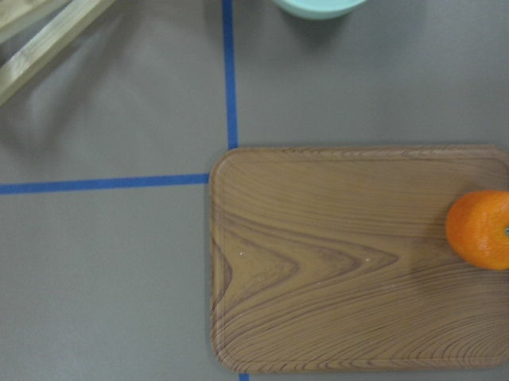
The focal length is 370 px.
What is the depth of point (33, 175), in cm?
36.8
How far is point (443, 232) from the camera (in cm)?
36.0
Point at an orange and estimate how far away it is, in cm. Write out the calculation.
Position in the image: (479, 230)
Edges: (476, 191), (476, 266)
Apparent size = 266 - 191 = 75 px
Physical size ≈ 6.6 cm
Depth = focal length × physical size / apparent size = 370 × 6.6 / 75 = 32.6 cm
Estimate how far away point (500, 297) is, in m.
0.36
